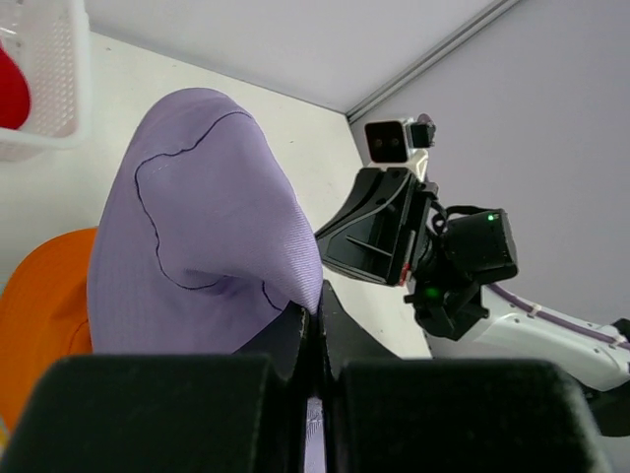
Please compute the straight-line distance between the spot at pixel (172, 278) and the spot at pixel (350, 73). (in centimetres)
88 centimetres.
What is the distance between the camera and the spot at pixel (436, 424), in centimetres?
3 centimetres.
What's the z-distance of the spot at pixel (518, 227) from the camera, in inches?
34 inches.
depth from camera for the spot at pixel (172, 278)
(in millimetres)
164 millimetres.
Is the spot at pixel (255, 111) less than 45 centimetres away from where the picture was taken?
No.
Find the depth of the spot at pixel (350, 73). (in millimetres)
929 millimetres.
